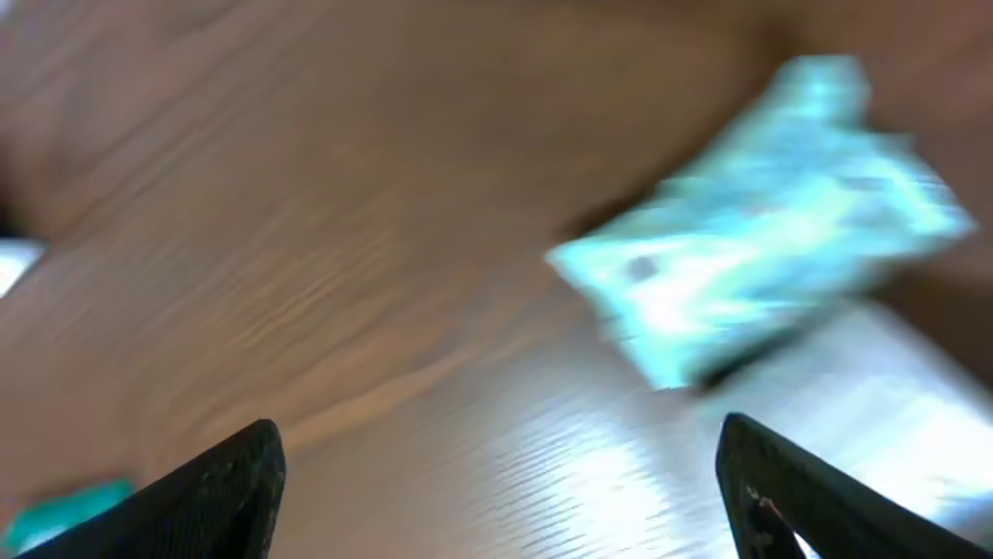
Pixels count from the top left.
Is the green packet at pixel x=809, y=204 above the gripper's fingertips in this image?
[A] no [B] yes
B

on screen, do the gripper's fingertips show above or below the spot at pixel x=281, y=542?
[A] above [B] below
A

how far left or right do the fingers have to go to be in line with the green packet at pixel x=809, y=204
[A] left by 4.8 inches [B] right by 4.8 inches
B

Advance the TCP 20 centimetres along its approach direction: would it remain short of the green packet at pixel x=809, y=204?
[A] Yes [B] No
B

